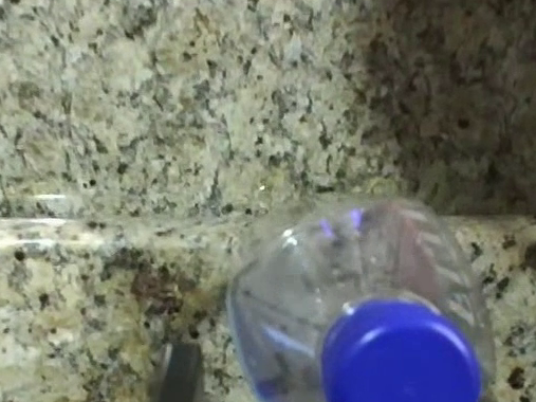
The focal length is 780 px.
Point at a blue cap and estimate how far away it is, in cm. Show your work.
Location: (398, 355)
Edge pixels: (322, 379), (480, 379)
Span in the image = 480 - 322 = 158 px
Physical span ≈ 3.0 cm
Distance from the camera = focal length * physical span / span in the image = 780 * 3.0 / 158 = 14.8 cm
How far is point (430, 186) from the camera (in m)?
0.431
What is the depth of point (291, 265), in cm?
18.5
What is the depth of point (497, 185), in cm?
43.2
